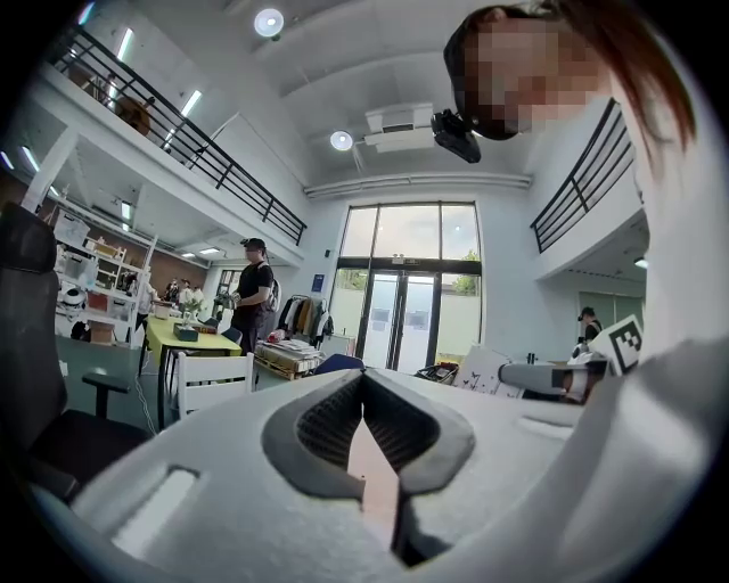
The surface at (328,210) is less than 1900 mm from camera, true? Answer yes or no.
No
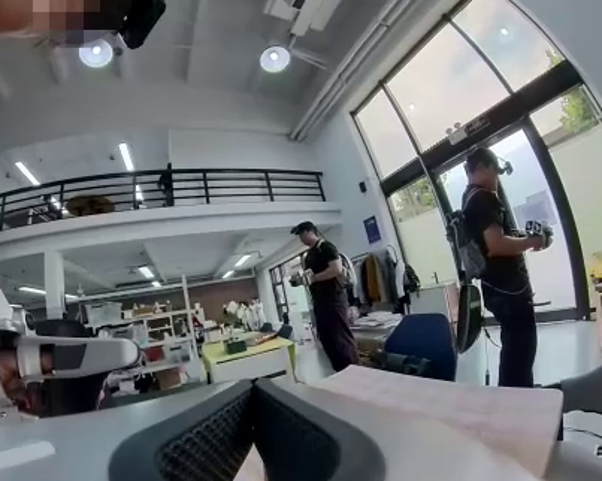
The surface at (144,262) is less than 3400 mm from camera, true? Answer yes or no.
No
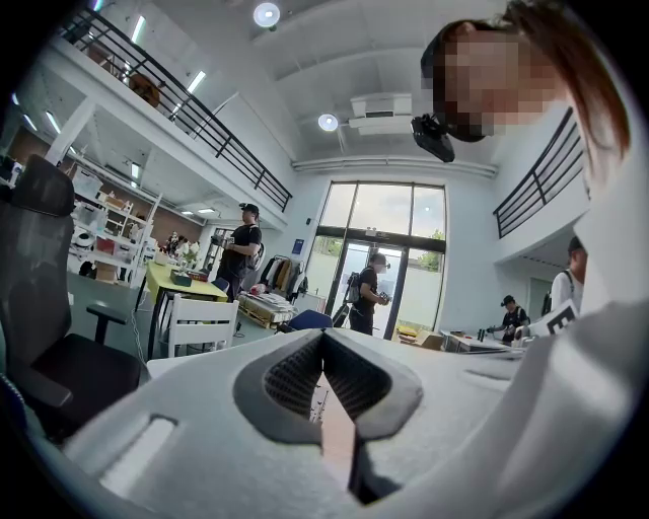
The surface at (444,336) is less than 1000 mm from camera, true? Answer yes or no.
No
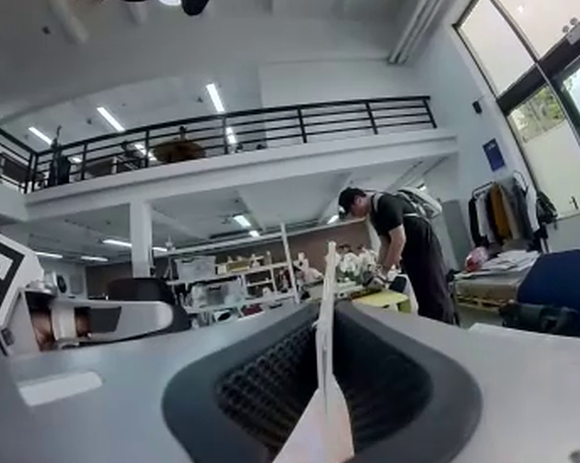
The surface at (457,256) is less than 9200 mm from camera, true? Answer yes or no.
Yes
